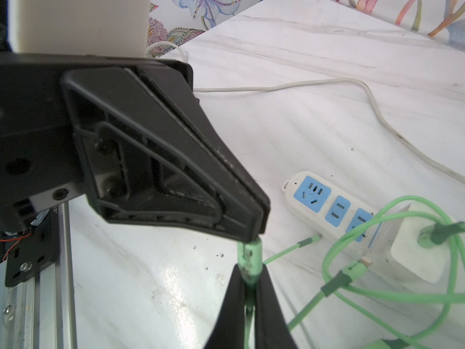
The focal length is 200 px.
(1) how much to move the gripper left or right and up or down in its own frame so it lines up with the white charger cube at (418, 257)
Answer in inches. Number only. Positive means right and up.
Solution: (4.8, -1.2)
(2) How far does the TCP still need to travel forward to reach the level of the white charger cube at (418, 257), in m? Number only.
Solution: 0.038
